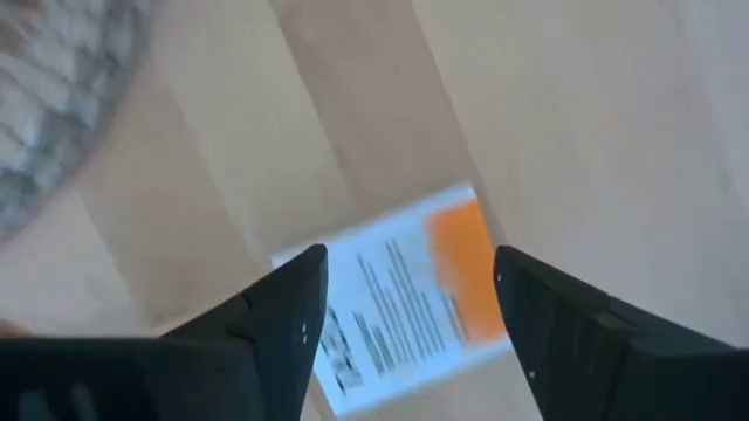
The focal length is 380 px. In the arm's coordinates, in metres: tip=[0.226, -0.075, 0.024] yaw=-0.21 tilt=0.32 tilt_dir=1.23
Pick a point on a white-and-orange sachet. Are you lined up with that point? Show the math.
White-and-orange sachet: pixel (403, 291)
Spot straight below the gripper: (398, 255)
Gap right in the image ≈ 0.002 m
Gap up in the image ≈ -0.014 m
Image right, in the arm's axes = (cos(yaw), sin(yaw)) = (cos(-0.21), sin(-0.21)) = (0.978, -0.208)
Image up, in the arm's axes = (-sin(yaw), cos(yaw)) = (0.208, 0.978)
Move = gap right · image right + gap up · image up = 0.002 · (0.978, -0.208) + (-0.014) · (0.208, 0.978) = (-0.001, -0.014) m
Goal = tip + move = (0.226, -0.075) + (-0.001, -0.014) = (0.225, -0.089) m
Length of the move = √((-0.001)² + (-0.014)²) = 0.014 m
Lined up (within 0.02 m)? 0.014 < 0.02, so yes
